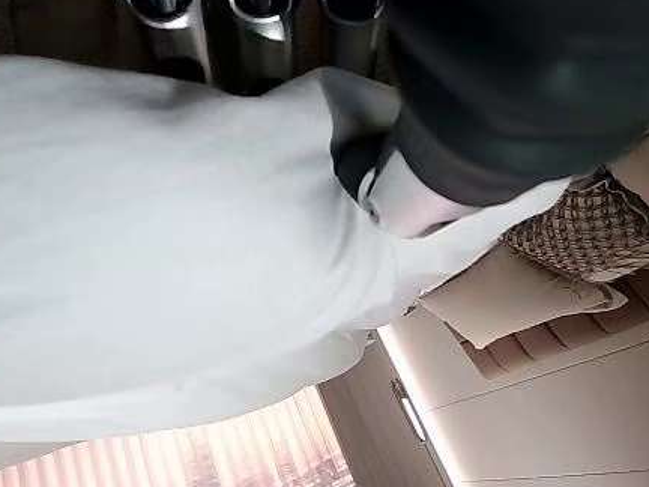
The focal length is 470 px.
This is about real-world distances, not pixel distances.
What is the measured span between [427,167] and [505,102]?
3.3 cm

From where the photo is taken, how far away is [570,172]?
0.10 metres

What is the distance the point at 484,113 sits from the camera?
0.08 meters

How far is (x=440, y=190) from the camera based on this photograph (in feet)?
0.38

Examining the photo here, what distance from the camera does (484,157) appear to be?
0.309ft

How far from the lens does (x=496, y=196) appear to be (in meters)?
0.11

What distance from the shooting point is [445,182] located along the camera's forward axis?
11.1cm

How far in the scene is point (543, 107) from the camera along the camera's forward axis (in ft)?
0.25

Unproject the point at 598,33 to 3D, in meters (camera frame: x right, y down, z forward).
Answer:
(0.035, -0.027, 0.064)

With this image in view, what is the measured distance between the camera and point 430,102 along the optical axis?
0.09 meters

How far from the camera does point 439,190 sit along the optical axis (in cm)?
11.5

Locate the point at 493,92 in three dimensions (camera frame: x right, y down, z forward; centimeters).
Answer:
(2.7, -2.4, 7.7)

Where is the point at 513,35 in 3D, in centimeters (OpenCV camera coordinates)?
(2.6, -2.9, 6.7)
